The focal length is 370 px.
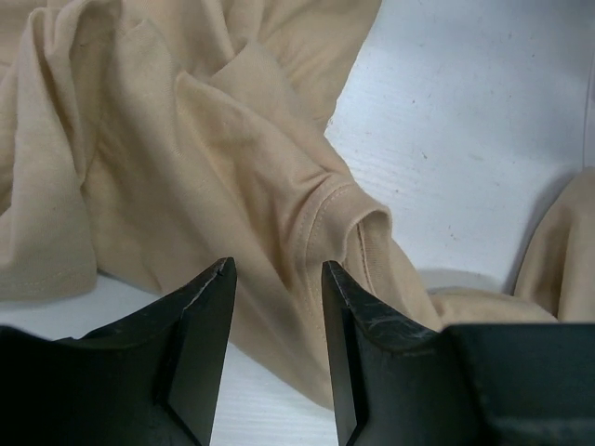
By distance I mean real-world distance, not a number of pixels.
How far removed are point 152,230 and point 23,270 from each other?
0.053 metres

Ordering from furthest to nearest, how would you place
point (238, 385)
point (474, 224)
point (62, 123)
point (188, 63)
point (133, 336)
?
point (474, 224)
point (238, 385)
point (188, 63)
point (62, 123)
point (133, 336)

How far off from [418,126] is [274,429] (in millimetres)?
207

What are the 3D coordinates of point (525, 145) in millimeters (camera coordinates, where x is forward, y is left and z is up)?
(245, -160, 55)

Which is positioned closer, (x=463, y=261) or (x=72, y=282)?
(x=72, y=282)

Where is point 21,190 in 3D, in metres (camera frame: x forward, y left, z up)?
(0.128, 0.095, 0.013)

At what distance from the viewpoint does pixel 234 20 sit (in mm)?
175

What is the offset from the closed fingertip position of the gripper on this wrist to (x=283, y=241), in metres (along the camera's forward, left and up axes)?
(0.009, -0.002, 0.010)

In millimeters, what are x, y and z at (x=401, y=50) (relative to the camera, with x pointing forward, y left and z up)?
(222, -68, 108)

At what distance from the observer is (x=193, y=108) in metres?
0.158

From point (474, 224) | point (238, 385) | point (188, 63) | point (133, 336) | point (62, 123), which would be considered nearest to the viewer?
point (133, 336)

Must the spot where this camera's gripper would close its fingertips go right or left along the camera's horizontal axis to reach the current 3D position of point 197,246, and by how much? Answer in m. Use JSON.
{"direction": "left", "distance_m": 0.036}

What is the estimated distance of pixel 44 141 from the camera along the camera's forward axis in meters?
0.127

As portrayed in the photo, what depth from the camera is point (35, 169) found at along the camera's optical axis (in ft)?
0.417

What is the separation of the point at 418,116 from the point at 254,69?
115mm

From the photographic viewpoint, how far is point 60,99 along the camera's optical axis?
0.433 ft

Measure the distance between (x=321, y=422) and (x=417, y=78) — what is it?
22.3cm

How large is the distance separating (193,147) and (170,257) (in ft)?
0.182

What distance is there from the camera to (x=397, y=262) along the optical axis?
175 millimetres

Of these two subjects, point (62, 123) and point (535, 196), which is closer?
point (62, 123)

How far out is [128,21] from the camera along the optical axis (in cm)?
14.0

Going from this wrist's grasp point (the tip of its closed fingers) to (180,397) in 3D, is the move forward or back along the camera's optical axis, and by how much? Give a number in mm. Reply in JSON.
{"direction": "back", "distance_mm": 64}

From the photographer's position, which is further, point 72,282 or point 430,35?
point 430,35

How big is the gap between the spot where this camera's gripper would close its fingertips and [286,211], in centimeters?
2.4

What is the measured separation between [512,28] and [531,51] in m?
0.020

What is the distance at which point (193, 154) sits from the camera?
0.152 metres

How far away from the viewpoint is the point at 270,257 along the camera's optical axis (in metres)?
0.164
